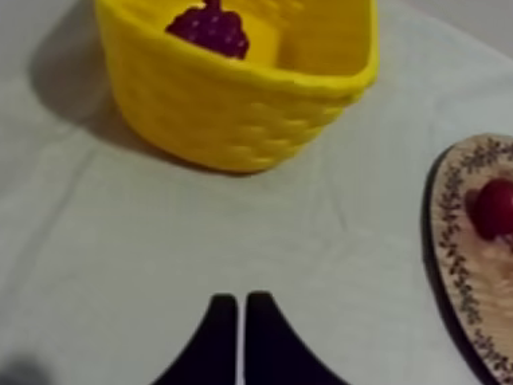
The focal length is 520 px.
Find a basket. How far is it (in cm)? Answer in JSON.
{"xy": [231, 113], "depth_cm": 32.5}
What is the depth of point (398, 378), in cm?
31.0
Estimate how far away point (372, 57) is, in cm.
33.0
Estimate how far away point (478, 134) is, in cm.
47.7
